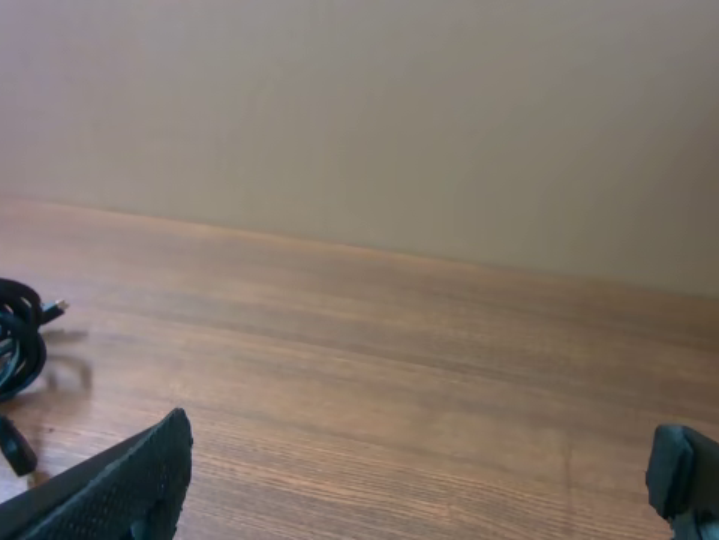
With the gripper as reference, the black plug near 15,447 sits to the left.
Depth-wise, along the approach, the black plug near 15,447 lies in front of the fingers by 14.0 cm.
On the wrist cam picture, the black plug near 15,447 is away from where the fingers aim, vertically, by 14.2 cm down.
